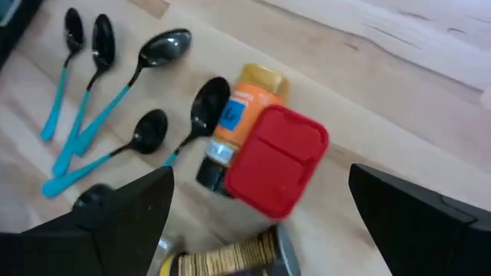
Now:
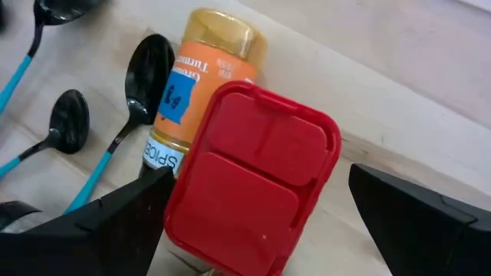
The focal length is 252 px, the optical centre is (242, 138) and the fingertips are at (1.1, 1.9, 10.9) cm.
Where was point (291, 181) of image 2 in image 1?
[299, 157]
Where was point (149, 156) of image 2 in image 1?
[210, 152]
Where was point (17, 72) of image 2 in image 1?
[117, 96]
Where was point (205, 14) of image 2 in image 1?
[253, 67]
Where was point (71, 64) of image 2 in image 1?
[155, 93]
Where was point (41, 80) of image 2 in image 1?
[132, 103]
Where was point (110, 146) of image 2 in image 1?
[175, 150]
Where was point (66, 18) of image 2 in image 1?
[157, 63]
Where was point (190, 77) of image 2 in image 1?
[242, 104]
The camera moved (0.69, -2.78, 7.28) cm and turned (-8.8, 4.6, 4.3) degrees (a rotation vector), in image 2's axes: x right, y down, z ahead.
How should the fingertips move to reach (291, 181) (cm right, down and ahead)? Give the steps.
Match in image 1: (299, 157)
Lens distortion: small
With the camera's turn undone = (299, 157) rotated by (8.8, -4.6, -4.3) degrees = (278, 115)
Shift in y = 115 - 181 = -66 px
Pixels from centre = 115 - 138 = -23 px
Depth = (focal length * move down - pixels from centre * move ahead) / shift = (252 * (-2.78) - (-23) * 7.28) / (-66) = (-700.56 - (-167.44)) / (-66) = -533.12 / (-66) = 8.1 cm
Right of the camera = (x - centre x) * depth / focal length = (291 - 242) * 8.1 / 252 = 1.6 cm
Down from the camera = (y - centre y) * depth / focal length = (181 - 138) * 8.1 / 252 = 1.4 cm
From the fingertips = (right, down, depth) - fingertips = (1.6, 1.4, 8.1) - (1.1, 1.9, 10.9) = (0.5, -0.5, -2.8) cm
Between the fingers? maybe
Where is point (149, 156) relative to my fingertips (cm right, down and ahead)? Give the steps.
Match in image 1: (210, 152)
Lens distortion: small
With the camera's turn undone = (210, 152) rotated by (8.8, -4.6, -4.3) degrees = (189, 116)
Shift in x = 189 - 149 = 40 px
Pixels from centre = 189 - 242 = -53 px
Depth = (focal length * move right - pixels from centre * move ahead) / shift = (252 * 0.69 - (-53) * 7.28) / 40 = (173.88 - (-385.84)) / 40 = 559.72 / 40 = 14.0 cm
Right of the camera = (x - centre x) * depth / focal length = (149 - 242) * 14.0 / 252 = -5.2 cm
Down from the camera = (y - centre y) * depth / focal length = (156 - 138) * 14.0 / 252 = 1.0 cm
From the fingertips = (right, down, depth) - fingertips = (-5.2, 1.0, 14.0) - (1.1, 1.9, 10.9) = (-6.3, -0.9, 3.1) cm
Between the fingers? no
